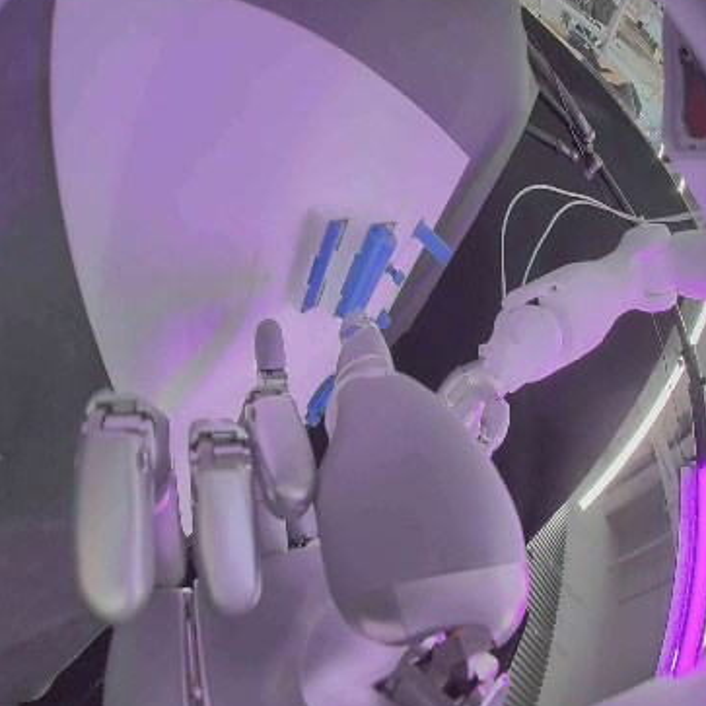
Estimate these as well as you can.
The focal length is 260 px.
less depth (the block seen at (368, 273) vs the spot at (362, 152)) = spot at (362, 152)
the block seen at (368, 273) / the spot at (183, 356) distance (millimetres) = 122
the spot at (358, 259) to the spot at (257, 107) straight line (millimetres) = 105
the spot at (423, 197) depth (millimetres) = 250
which farther the spot at (224, 240) or the spot at (257, 107) = spot at (224, 240)
